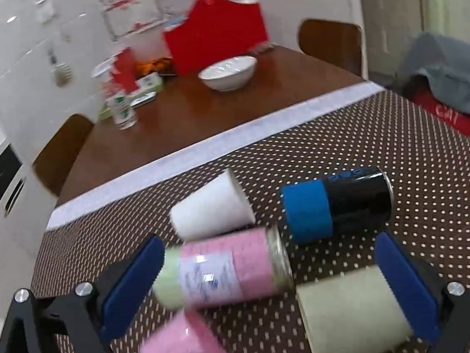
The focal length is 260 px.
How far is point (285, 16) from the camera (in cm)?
115.4
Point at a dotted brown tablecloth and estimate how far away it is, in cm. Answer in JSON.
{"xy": [453, 183], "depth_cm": 28.2}
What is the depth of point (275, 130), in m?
0.48
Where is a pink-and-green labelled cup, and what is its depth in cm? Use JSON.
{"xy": [224, 267], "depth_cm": 20.8}
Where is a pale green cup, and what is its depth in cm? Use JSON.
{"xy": [349, 324], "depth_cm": 13.8}
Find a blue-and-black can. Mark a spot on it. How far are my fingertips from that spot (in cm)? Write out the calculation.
Where the fingertips would meet: at (267, 228), depth ≈ 13.1 cm
Blue-and-black can: at (339, 203), depth ≈ 24.1 cm
Ahead = object depth - fingertip depth = 24.1 - 13.1 = 11.0 cm
Right of the fingertips ≈ 6.9 cm
Down from the fingertips ≈ 0.6 cm
Straight-line distance = sqrt(ahead^2 + right^2 + down^2) = sqrt(11.0^2 + 6.9^2 + 0.6^2) = 13.0 cm
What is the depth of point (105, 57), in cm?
95.4
